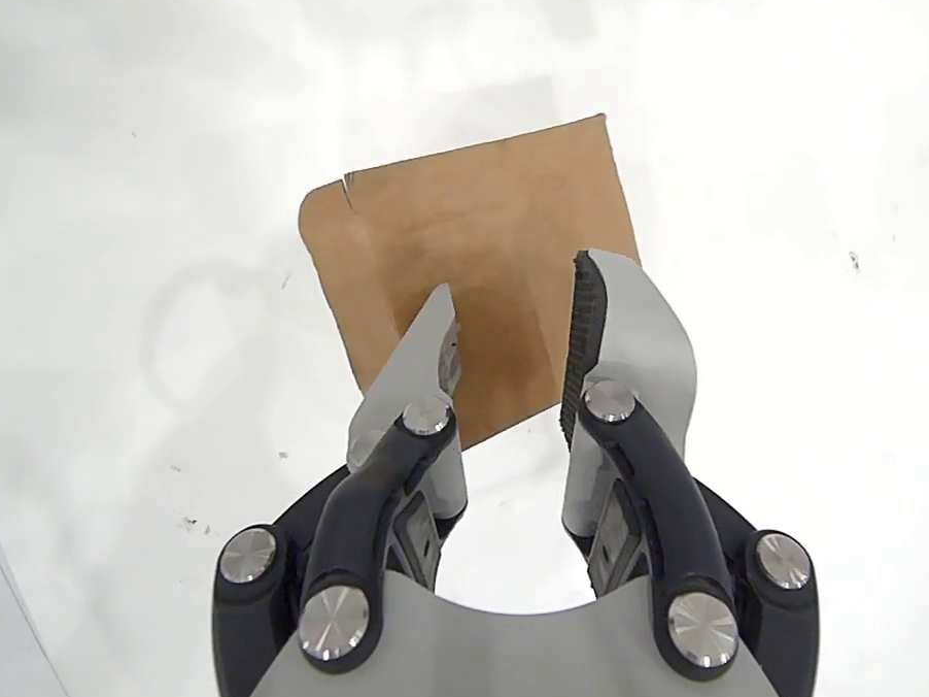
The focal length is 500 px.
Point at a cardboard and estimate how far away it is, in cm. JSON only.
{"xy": [492, 222], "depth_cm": 13.5}
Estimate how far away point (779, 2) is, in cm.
23.9
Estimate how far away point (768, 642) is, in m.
0.061
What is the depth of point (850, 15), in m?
0.245
